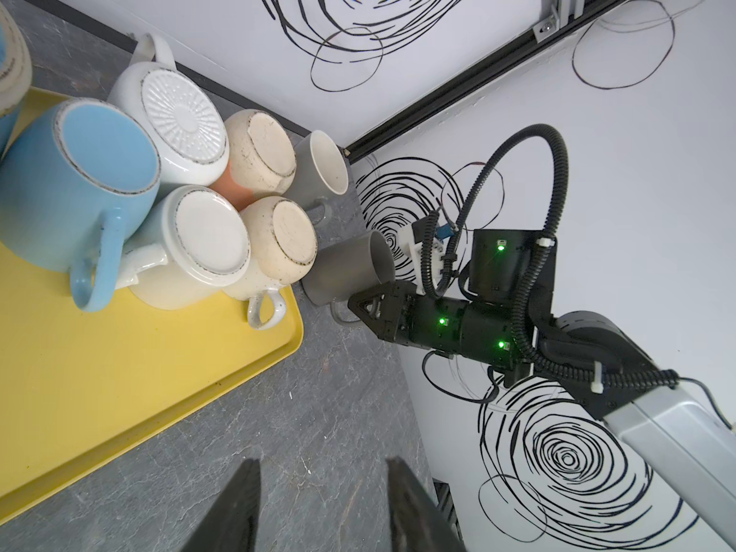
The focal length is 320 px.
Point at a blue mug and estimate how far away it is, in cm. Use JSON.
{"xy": [69, 198], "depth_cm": 18.2}
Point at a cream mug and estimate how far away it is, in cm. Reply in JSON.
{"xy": [282, 234], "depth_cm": 31.0}
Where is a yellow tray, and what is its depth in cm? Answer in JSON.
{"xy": [41, 386], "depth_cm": 21.6}
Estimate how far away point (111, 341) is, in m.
0.256
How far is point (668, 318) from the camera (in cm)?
48.4
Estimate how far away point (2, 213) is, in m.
0.203
